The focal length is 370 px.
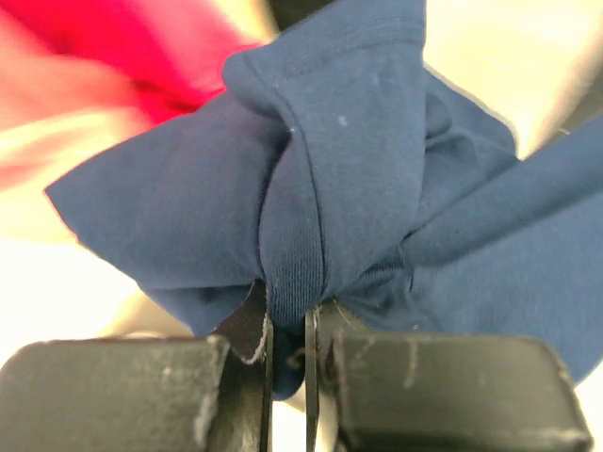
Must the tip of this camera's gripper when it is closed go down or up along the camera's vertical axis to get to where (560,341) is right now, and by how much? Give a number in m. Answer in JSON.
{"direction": "down", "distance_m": 0.048}

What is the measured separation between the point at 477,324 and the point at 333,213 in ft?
0.47

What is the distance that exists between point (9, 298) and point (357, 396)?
1.437 feet

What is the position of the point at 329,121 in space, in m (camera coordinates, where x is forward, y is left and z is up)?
(0.115, -0.008, 0.033)

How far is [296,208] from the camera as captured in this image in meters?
0.10

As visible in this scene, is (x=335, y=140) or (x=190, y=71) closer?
(x=335, y=140)

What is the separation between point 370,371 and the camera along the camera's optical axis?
0.03 m

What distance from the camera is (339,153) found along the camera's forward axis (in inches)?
4.37

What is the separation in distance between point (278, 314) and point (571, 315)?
0.675 feet

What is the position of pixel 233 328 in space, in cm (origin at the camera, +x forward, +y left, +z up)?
(8.5, 1.6, -2.3)

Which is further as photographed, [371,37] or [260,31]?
[260,31]

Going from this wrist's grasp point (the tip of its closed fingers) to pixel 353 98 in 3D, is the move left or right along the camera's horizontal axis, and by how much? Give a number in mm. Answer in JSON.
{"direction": "right", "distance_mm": 20}

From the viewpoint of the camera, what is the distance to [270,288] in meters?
0.10

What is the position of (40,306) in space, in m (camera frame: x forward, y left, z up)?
(0.375, 0.268, -0.080)

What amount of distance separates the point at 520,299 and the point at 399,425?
0.22 m

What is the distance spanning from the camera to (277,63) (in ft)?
0.41

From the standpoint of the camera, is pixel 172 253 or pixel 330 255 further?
pixel 172 253

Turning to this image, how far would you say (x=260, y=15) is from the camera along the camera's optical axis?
1.045 ft

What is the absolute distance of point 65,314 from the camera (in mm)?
389

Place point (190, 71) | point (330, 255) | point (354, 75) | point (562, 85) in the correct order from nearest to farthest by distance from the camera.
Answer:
point (330, 255) → point (354, 75) → point (190, 71) → point (562, 85)

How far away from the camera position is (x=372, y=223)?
0.11 m

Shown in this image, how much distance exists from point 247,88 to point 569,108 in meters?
0.51

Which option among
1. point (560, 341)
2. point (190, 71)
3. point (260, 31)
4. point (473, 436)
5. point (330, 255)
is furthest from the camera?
point (260, 31)

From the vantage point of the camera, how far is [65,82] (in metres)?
0.40

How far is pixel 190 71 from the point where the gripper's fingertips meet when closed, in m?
0.22

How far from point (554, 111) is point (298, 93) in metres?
0.50

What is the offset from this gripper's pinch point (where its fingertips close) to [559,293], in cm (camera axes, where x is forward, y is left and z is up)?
(7.0, -15.7, -2.1)
